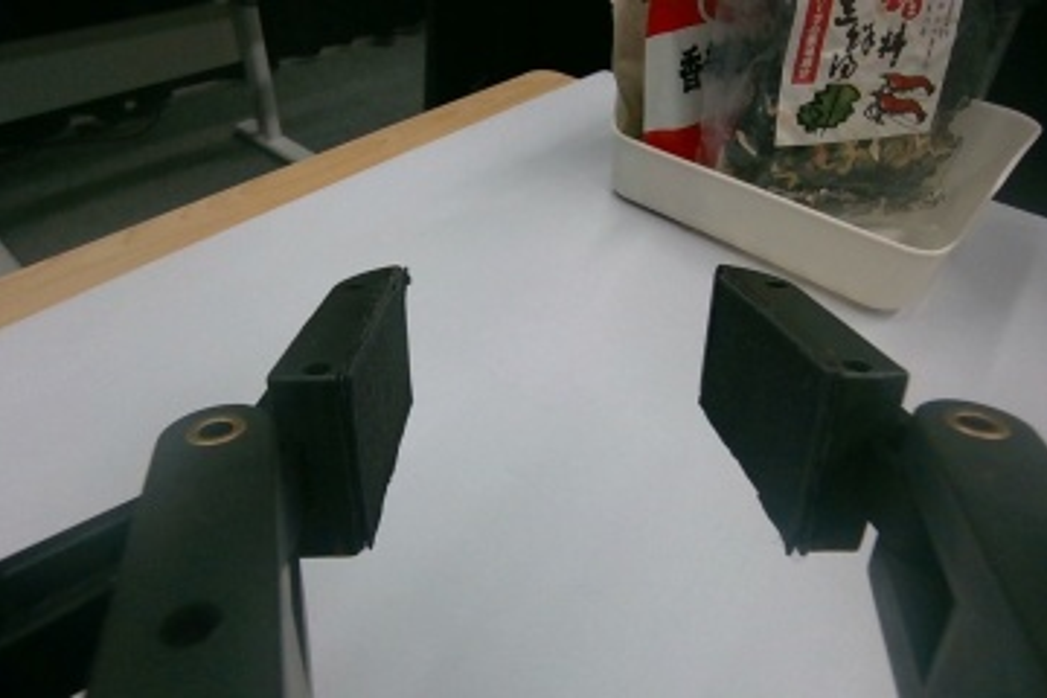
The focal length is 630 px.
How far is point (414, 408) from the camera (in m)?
0.303
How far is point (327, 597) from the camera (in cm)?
23.2
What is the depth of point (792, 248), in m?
0.388
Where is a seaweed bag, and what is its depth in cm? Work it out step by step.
Pixel: (844, 79)
Opposite edges: (705, 113), (958, 113)
Apparent span = 958 - 705 = 253 px
True span ≈ 15.4 cm
Distance from the camera = focal length · true span / apparent span = 630 · 15.4 / 253 = 38.3 cm
